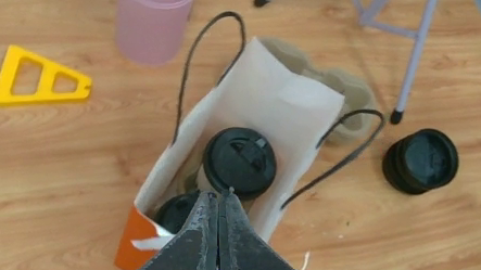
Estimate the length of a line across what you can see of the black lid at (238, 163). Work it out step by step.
Physical size ≈ 9.0 cm
Edges: (203, 163), (276, 163)
Size in pixels = 276 − 203 = 73 px
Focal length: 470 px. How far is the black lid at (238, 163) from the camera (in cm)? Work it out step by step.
Distance from the camera = focal length × physical size / size in pixels = 470 × 9.0 / 73 = 57.9 cm
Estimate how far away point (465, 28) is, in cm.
95.9
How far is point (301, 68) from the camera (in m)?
0.728
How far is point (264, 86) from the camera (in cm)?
49.7
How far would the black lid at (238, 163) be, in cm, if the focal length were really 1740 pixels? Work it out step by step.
Distance from the camera = focal length × physical size / size in pixels = 1740 × 9.0 / 73 = 214.5 cm
